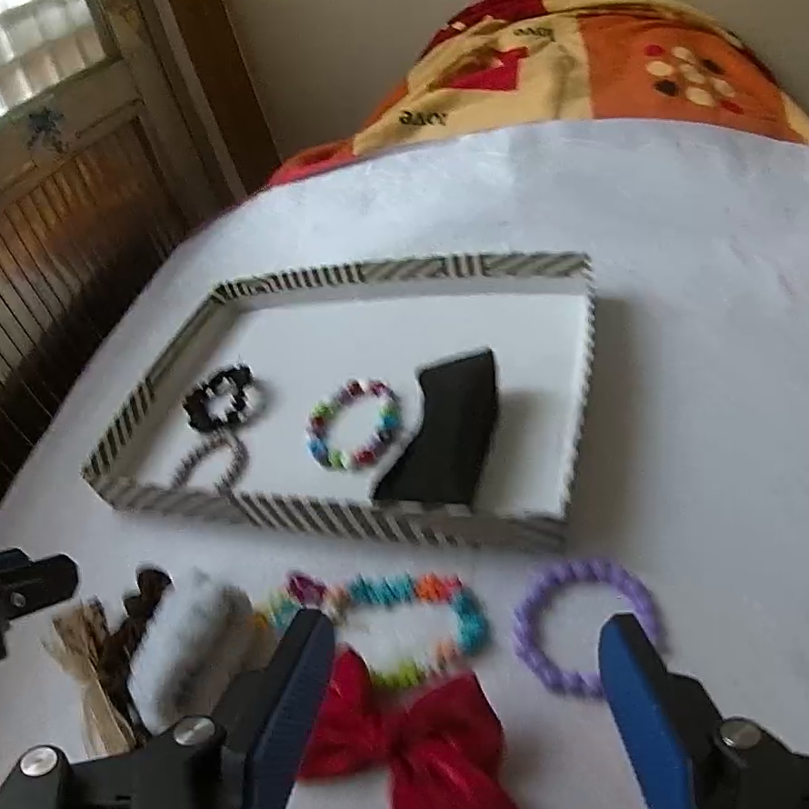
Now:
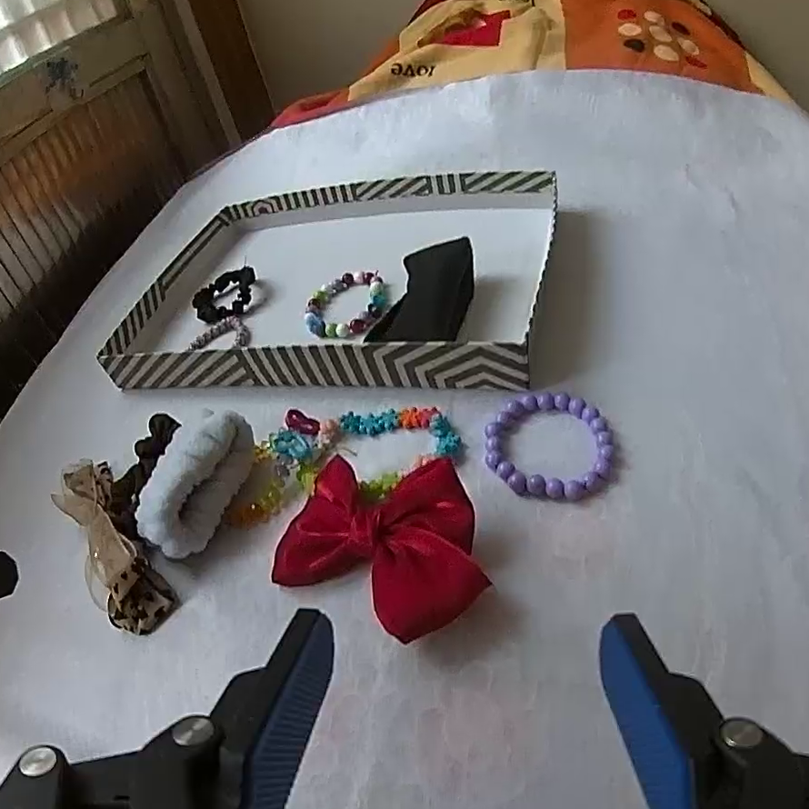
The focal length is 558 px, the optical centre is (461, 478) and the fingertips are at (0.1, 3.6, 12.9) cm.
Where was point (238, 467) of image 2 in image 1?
[237, 643]
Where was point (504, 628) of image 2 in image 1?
out of view
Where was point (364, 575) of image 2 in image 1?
[381, 781]
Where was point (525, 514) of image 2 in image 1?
[560, 716]
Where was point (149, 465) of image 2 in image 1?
[139, 628]
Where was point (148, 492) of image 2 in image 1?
[139, 670]
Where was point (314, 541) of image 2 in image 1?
[325, 741]
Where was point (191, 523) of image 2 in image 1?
[189, 708]
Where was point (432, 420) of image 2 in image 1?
[453, 594]
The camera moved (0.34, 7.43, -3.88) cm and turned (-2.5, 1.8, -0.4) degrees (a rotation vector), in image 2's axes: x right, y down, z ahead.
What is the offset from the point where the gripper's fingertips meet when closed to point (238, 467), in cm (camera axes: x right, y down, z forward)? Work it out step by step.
Match in image 1: (237, 643)
Lens distortion: too large to triangulate
Depth by eye: about 28.1 cm
Right of the camera: about -11.9 cm
Down from the camera: about -0.6 cm
Offset = (right, down, depth) - fingertips = (-11.9, -0.6, 28.1) - (0.1, 3.6, 12.9) = (-12.0, -4.2, 15.2) cm
If I closed now, would that point be between the fingertips? no
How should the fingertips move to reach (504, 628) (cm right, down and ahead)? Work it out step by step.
Match in image 1: out of view, so can't triangulate
Depth by eye: about 23.3 cm
Right of the camera: about 1.8 cm
Down from the camera: about 6.5 cm
Offset = (right, down, depth) - fingertips = (1.8, 6.5, 23.3) - (0.1, 3.6, 12.9) = (1.7, 2.9, 10.4) cm
If I closed now, would that point be between the fingertips? no
